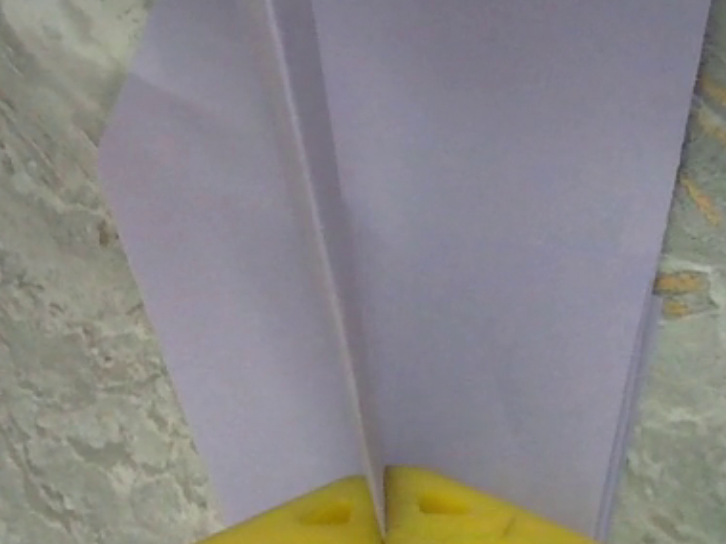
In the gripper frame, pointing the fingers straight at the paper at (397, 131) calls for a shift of 0.002 m to the right and 0.037 m up.
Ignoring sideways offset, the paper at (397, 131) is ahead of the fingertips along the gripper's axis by 0.037 m.
